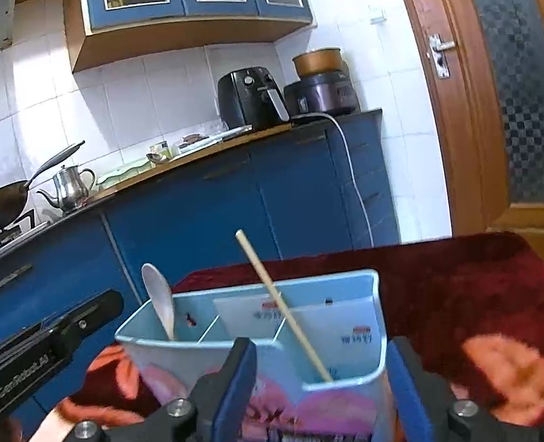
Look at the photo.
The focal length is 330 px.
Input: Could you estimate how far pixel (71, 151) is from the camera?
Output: 2.6 ft.
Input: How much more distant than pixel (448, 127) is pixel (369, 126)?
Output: 0.9 ft.
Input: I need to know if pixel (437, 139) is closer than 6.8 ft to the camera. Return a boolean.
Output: True
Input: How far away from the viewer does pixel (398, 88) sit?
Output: 4.4 ft.
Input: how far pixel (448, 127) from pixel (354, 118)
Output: 1.3 ft.
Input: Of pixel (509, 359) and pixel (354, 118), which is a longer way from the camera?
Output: Pixel (354, 118).
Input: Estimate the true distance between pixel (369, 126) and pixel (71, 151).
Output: 3.9 ft.
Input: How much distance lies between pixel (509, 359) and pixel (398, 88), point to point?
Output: 4.6 ft.
